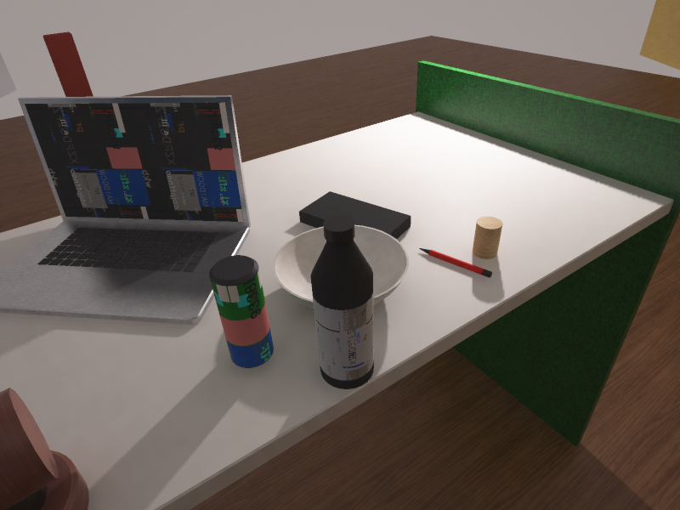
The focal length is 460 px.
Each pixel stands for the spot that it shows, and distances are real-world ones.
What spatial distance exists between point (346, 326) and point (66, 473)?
287mm

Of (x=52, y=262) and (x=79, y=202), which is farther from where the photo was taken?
(x=79, y=202)

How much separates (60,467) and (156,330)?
0.22 m

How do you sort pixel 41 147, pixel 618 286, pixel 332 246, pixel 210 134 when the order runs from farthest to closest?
1. pixel 618 286
2. pixel 41 147
3. pixel 210 134
4. pixel 332 246

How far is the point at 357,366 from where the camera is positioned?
0.50 metres

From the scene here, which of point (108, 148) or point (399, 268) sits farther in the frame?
point (108, 148)

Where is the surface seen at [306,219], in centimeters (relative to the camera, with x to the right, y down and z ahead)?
(-6.0, -6.3, 81.3)

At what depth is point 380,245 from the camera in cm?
69.2

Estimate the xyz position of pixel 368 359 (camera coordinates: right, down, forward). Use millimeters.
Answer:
(32, 115, 508)

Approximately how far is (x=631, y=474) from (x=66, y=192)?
146.5cm

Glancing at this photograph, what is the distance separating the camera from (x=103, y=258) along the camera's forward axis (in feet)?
2.42

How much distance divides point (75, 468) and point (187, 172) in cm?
47.9

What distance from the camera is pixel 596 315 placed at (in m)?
1.05

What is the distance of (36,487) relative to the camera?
0.36 metres

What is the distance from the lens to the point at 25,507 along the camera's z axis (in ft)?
1.22

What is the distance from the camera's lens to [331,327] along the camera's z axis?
46.8cm

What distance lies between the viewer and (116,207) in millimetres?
819
